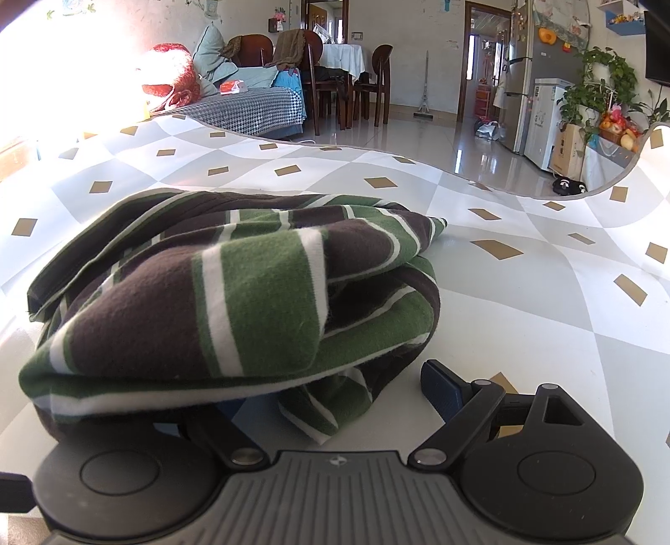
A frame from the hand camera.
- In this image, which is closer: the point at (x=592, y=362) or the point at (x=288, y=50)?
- The point at (x=592, y=362)
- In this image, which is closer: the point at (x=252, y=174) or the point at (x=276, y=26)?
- The point at (x=252, y=174)
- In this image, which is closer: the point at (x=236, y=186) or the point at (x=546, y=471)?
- The point at (x=546, y=471)
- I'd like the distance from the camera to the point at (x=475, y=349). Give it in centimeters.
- 18 cm
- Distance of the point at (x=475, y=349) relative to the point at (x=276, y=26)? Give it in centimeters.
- 348 cm
